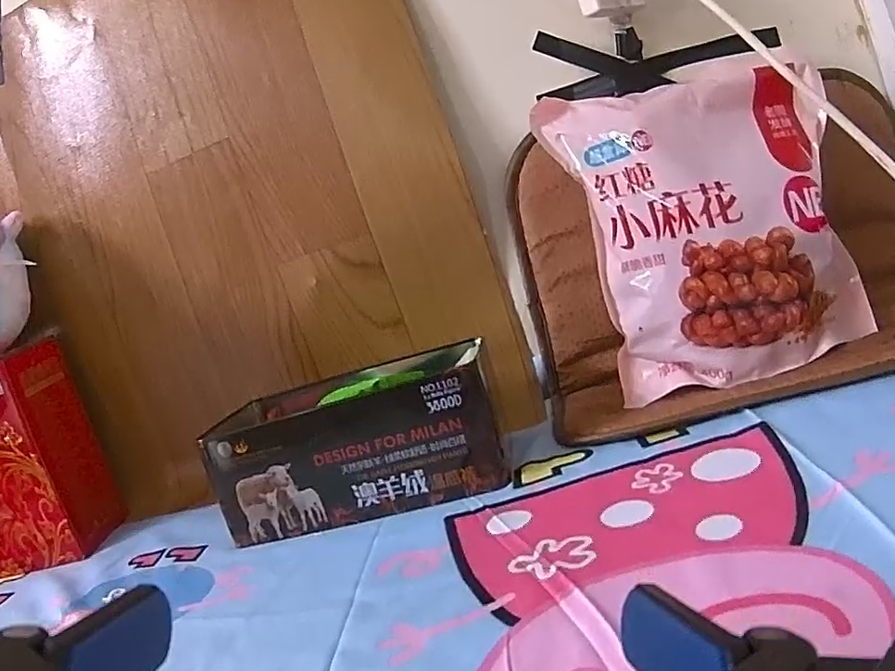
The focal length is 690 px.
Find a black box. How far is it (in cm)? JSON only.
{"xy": [397, 436], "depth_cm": 44.4}
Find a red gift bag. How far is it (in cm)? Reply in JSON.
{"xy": [27, 495], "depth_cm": 56.4}
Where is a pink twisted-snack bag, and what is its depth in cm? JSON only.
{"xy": [726, 273], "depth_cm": 42.9}
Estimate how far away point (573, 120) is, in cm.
44.9
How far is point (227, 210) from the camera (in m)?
0.57
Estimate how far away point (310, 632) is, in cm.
34.1
